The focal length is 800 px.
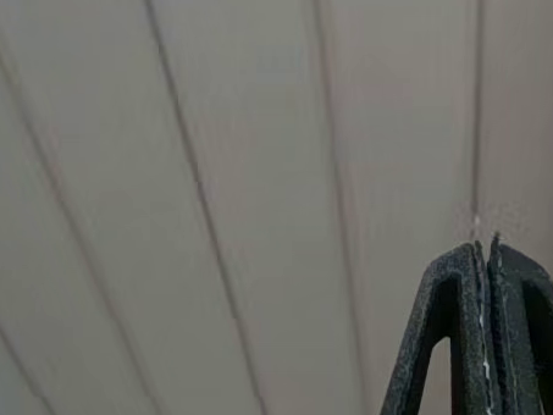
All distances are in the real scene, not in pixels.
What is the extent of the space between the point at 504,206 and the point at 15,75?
1.448 ft

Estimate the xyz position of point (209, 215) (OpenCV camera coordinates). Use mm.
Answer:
(-61, 10, 794)

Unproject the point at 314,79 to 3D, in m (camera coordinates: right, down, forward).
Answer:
(0.034, -0.104, 0.675)

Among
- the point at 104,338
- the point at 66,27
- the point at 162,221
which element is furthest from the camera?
the point at 104,338

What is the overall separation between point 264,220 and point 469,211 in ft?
0.655

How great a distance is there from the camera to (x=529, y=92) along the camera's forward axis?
65.1 centimetres

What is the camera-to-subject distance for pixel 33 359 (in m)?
0.990

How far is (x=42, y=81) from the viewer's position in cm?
71.3

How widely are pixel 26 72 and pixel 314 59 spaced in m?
0.238

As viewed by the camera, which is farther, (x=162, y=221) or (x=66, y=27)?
(x=162, y=221)

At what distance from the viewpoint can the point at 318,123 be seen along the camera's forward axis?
0.705 meters

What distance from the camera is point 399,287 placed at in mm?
835

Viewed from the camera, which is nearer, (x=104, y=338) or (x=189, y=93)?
(x=189, y=93)

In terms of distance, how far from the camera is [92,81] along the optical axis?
0.706 metres

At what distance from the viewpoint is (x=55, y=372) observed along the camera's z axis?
1002 mm

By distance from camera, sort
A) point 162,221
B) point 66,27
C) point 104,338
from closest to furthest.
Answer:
point 66,27
point 162,221
point 104,338

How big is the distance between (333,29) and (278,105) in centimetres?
8.7

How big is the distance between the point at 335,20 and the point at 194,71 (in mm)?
127

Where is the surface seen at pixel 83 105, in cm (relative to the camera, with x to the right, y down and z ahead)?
(-15.9, -8.4, 72.5)

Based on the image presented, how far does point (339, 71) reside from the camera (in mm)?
667

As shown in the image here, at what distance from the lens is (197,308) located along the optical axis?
0.892 m

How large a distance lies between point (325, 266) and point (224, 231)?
0.109 m

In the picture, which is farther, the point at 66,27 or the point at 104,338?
the point at 104,338
